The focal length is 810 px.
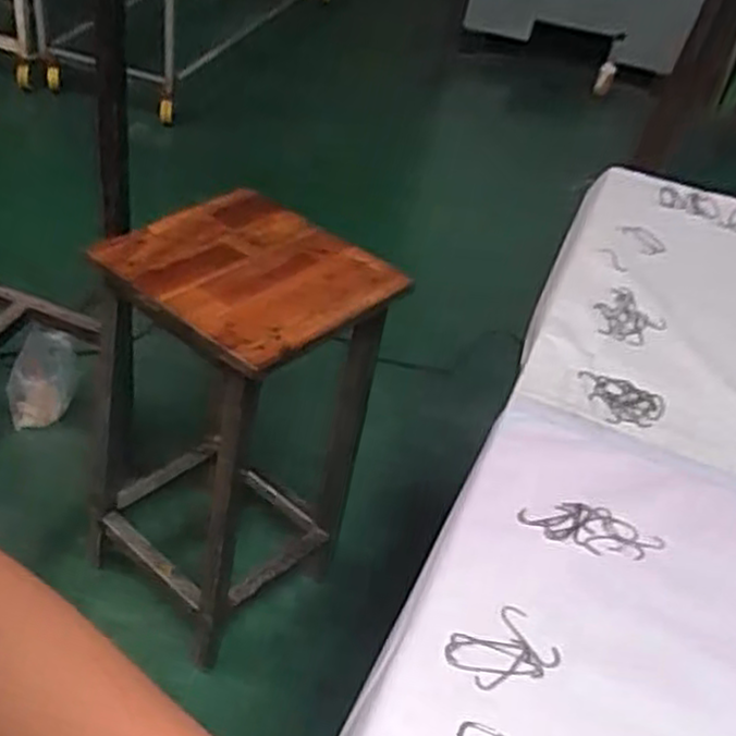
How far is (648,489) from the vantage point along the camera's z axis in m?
0.604

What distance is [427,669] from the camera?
1.486 ft

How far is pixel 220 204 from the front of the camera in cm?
111.5

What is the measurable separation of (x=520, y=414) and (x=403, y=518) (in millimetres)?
1230

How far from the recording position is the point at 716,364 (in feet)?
2.456

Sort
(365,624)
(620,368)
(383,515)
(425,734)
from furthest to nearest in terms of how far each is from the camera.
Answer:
1. (383,515)
2. (365,624)
3. (620,368)
4. (425,734)

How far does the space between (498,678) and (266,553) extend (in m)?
0.996

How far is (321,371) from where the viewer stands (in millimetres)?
1669

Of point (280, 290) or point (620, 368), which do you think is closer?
point (620, 368)

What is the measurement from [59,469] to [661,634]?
1316 millimetres

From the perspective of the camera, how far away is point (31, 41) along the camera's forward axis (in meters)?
2.587

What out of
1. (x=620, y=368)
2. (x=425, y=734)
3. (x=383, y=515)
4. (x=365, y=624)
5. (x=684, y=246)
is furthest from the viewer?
(x=383, y=515)

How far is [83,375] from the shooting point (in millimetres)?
1504

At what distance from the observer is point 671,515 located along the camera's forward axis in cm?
58.5

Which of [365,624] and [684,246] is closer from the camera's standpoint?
[684,246]

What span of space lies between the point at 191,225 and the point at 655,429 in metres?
0.638

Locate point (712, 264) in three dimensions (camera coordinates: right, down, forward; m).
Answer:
(0.320, -0.090, 0.879)

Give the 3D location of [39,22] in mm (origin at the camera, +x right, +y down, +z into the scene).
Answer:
(-1027, -1055, 2569)

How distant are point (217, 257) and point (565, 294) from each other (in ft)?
1.467

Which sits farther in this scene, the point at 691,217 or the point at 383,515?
the point at 383,515

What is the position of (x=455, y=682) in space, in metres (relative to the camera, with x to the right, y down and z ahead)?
(0.049, 0.178, 0.451)

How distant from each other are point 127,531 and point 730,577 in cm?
93.4

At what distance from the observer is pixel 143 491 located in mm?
1362
